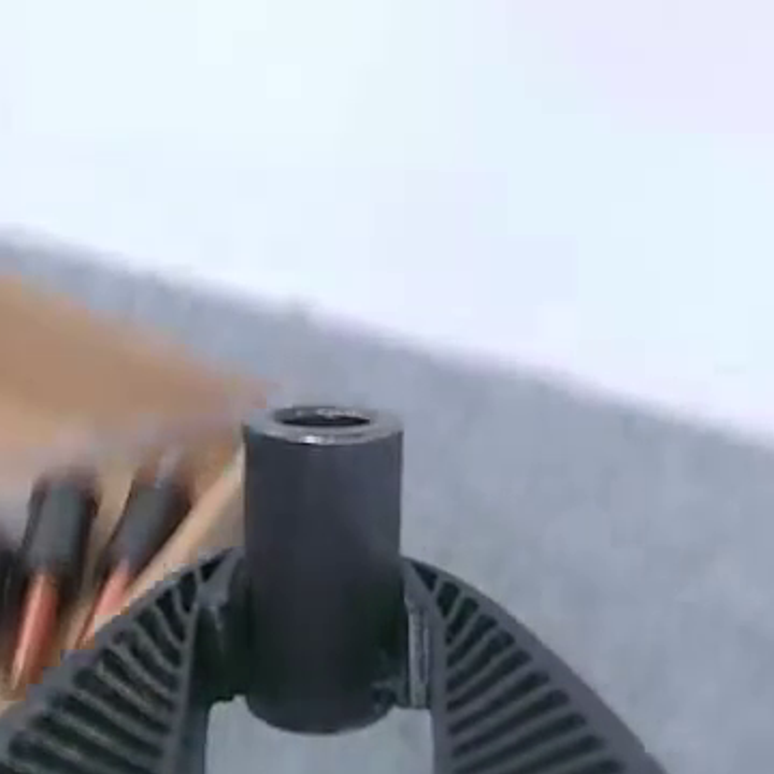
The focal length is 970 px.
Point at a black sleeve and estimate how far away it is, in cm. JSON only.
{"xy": [321, 536], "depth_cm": 11.1}
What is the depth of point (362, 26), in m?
0.387
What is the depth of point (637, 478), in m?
0.402
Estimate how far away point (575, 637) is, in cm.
31.2
